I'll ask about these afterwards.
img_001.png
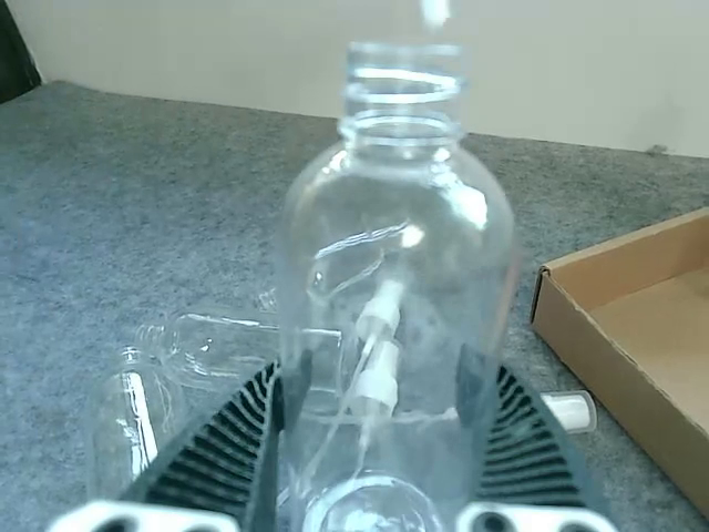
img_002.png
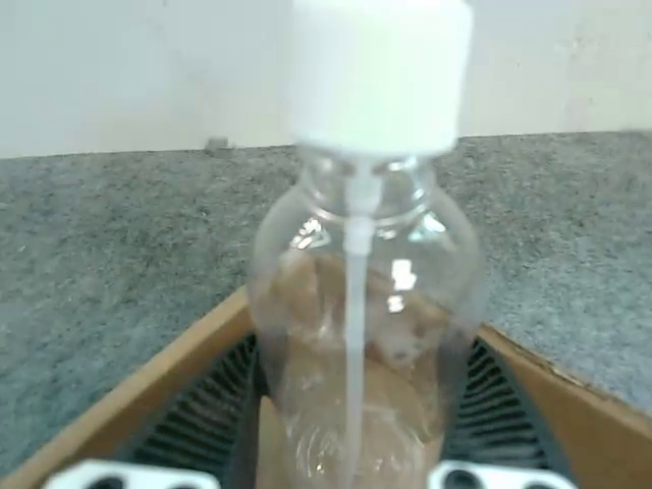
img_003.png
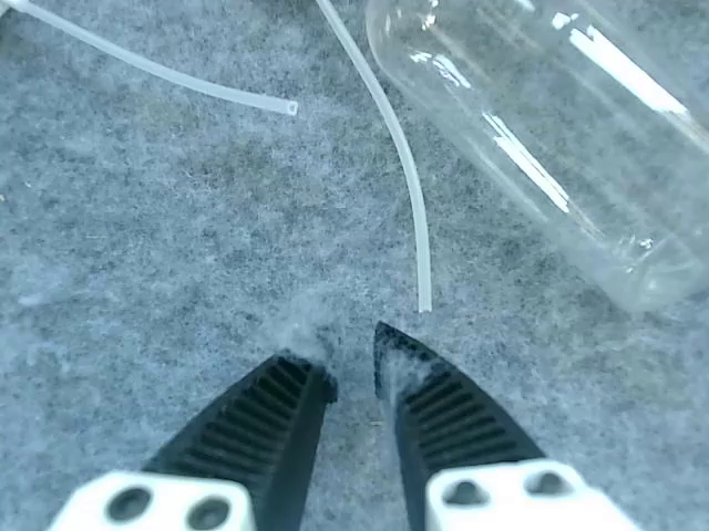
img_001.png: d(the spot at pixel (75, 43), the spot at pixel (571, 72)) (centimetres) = 57.4
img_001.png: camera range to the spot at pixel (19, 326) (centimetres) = 30.9
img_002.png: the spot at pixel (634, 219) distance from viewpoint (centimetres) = 22.4
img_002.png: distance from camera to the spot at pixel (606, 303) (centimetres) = 18.7
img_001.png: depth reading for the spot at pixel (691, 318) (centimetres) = 26.8
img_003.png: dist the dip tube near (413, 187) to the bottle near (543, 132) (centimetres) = 3.6
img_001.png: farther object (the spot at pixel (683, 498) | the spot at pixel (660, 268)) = spot at pixel (660, 268)
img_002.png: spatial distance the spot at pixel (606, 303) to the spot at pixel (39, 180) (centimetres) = 27.7
